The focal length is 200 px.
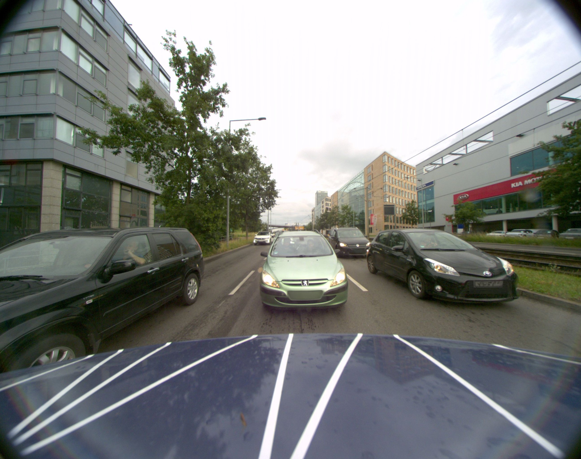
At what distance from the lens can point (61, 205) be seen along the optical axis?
15.8m

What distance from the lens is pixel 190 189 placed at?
12.5 metres

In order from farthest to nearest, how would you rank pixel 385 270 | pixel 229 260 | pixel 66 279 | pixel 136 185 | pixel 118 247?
pixel 136 185, pixel 229 260, pixel 385 270, pixel 66 279, pixel 118 247

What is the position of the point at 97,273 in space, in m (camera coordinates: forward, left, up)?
(3.03, 2.88, -0.63)

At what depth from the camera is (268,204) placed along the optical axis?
2799cm

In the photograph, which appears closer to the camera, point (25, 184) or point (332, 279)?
point (332, 279)

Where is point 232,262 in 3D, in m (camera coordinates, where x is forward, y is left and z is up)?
(11.12, 3.23, -1.65)

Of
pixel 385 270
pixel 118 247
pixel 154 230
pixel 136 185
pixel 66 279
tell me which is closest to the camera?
pixel 118 247

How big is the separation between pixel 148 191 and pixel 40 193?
970cm

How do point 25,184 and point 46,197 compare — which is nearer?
point 46,197

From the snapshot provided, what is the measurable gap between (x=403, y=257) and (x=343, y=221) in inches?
2929

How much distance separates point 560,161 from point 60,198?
41.4 metres

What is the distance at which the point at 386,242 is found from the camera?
628cm

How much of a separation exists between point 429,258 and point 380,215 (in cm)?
7434

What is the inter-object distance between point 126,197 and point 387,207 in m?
46.0

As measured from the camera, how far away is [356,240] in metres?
10.7

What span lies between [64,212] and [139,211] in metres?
7.58

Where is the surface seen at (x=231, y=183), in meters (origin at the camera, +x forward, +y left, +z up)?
(12.54, 3.69, 2.94)

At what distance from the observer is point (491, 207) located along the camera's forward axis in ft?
153

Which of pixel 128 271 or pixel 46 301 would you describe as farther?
pixel 128 271

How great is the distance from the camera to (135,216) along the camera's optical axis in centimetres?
2318

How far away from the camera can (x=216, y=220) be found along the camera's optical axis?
1304cm

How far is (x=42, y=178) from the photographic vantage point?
18.3m
